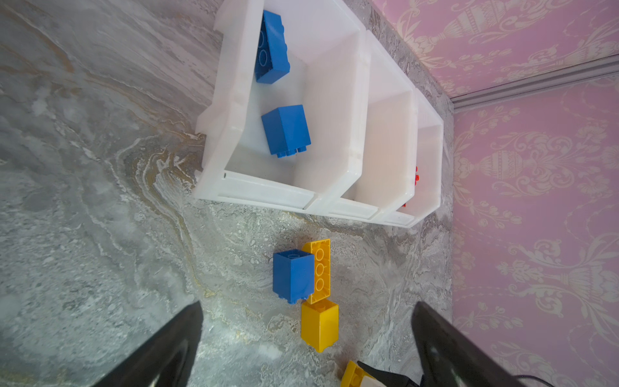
**Which way does the blue lego at 293,263 have to go in the picture to reach the blue brick at 271,69? Up or down?**
Up

**Does the yellow lego at 319,313 span more than 3 cm in width? Write 1 for yes and 0 for no.**
1

**When the blue brick at 271,69 is moved to the yellow lego at 319,313, is the motion up or down in the image?**
Down

